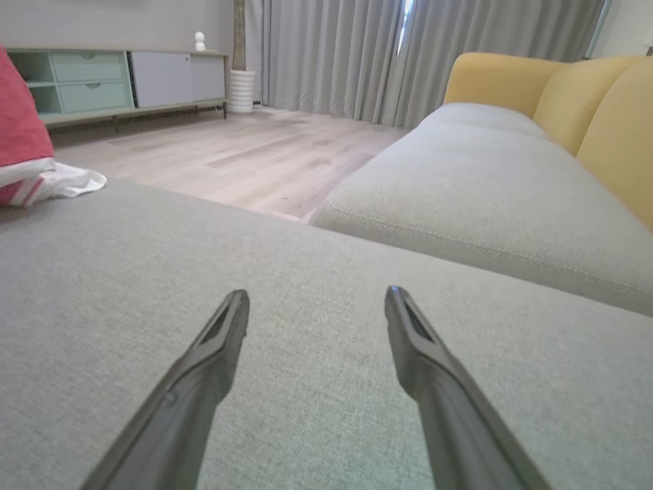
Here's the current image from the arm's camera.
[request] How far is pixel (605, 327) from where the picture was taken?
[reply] About 25.8 cm.
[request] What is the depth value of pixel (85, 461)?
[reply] About 12.5 cm.
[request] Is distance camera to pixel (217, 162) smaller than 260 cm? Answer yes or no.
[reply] Yes.
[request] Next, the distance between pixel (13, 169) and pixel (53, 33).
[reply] About 237.0 cm.
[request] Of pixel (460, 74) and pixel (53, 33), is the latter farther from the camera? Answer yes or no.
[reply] No.
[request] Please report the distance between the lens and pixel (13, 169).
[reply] About 29.2 cm.
